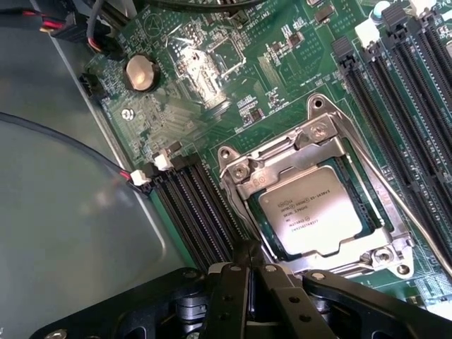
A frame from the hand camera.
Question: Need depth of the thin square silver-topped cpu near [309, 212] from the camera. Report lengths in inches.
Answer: Roughly 5.6 inches from the viewpoint.

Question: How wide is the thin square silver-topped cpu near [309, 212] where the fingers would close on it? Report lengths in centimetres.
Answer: Close to 4.1 centimetres.

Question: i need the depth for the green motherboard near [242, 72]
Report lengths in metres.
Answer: I'd estimate 0.147 metres.

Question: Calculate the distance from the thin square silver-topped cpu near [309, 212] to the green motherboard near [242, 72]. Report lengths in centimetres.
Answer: Estimated: 8.1 centimetres.

